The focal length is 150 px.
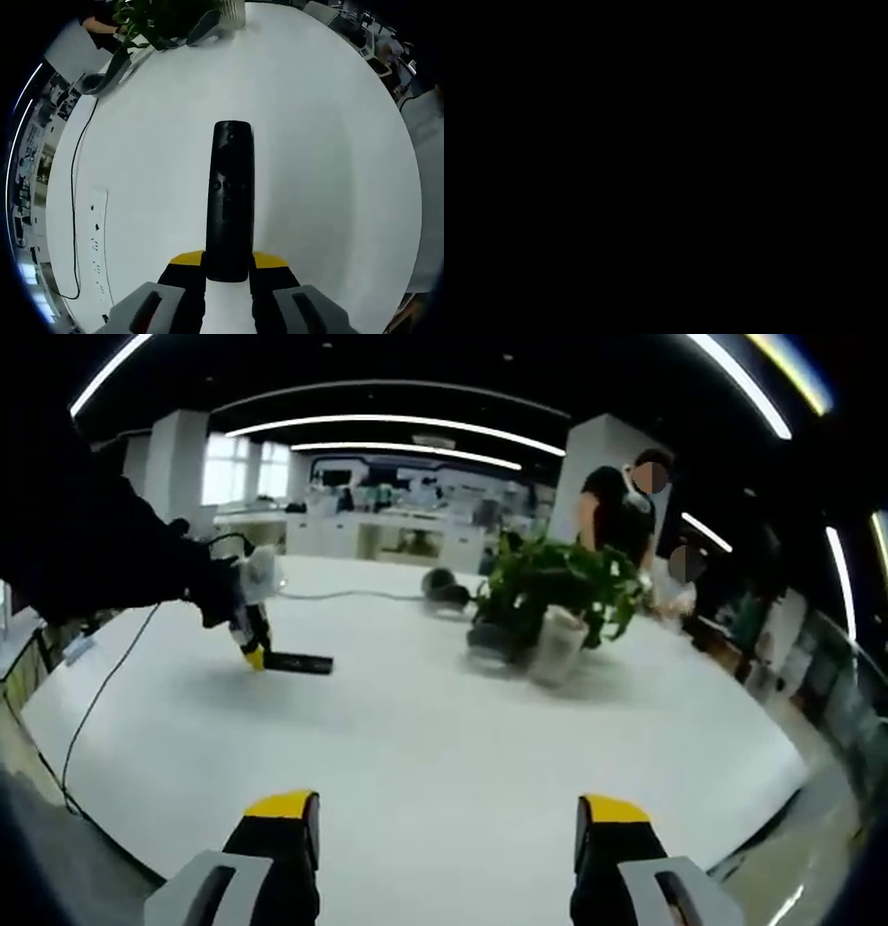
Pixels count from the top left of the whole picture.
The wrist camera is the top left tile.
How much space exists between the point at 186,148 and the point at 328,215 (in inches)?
6.64

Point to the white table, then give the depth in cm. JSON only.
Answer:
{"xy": [333, 153], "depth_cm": 13.6}

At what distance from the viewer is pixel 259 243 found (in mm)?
125

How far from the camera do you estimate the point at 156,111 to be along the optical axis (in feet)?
0.592

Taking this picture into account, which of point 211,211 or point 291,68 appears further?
point 291,68

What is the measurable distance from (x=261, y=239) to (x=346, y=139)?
16.0 centimetres

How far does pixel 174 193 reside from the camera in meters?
0.147

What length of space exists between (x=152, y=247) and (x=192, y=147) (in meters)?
0.122

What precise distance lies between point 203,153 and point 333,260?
185 mm

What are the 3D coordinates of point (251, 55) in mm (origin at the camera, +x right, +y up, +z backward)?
(38, 219, -192)

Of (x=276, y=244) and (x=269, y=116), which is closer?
(x=276, y=244)

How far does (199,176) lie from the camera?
148 mm

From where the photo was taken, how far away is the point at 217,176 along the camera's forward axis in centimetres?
12.6

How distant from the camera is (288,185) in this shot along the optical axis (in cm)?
13.5

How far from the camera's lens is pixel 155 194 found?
150 mm

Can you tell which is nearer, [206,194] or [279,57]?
[206,194]

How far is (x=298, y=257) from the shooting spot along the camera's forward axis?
0.117 metres

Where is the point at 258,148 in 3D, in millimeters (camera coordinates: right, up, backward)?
(30, 30, -147)

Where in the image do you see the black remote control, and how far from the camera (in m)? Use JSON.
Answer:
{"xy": [231, 198], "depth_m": 0.119}
